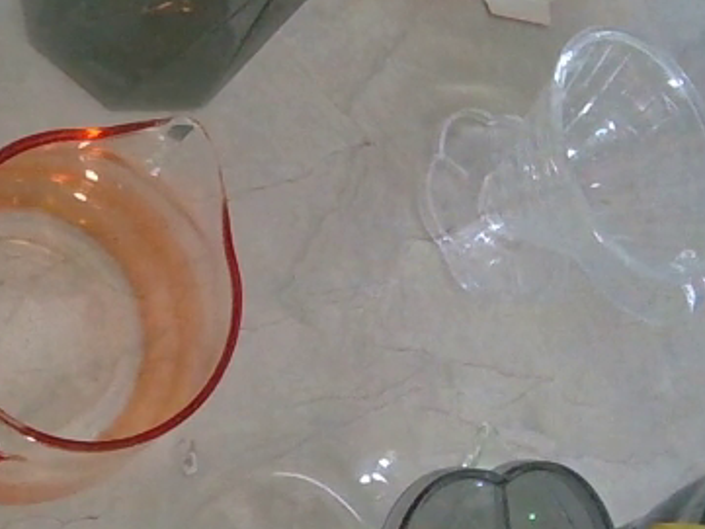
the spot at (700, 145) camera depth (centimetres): 35.1
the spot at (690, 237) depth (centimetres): 33.8
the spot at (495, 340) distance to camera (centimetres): 36.4
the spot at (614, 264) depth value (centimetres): 29.9
